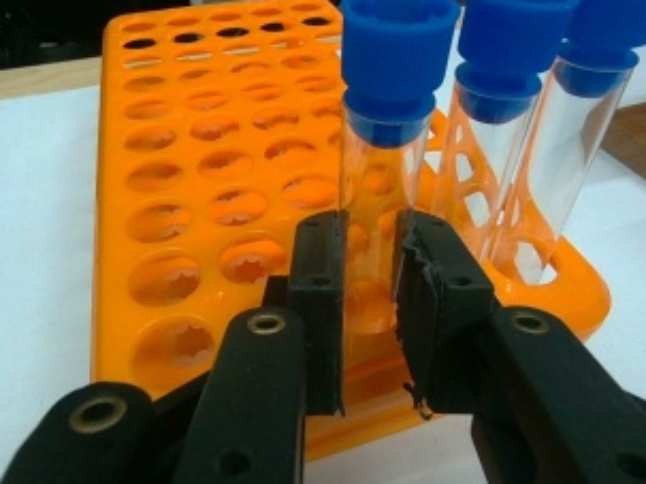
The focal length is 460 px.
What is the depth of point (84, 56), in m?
1.714
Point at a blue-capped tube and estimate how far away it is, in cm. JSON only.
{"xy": [406, 60], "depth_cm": 5.3}
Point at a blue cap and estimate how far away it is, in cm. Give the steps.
Location: (391, 5)
Edge pixels: (342, 67), (444, 67)
Size in pixels = 444 - 342 = 102 px
Actual size ≈ 1.3 cm
Depth = focal length * actual size / size in pixels = 460 * 1.3 / 102 = 5.9 cm
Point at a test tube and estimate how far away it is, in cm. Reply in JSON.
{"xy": [617, 18], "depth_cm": 7.6}
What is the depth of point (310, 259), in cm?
8.4
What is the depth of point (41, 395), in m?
0.145
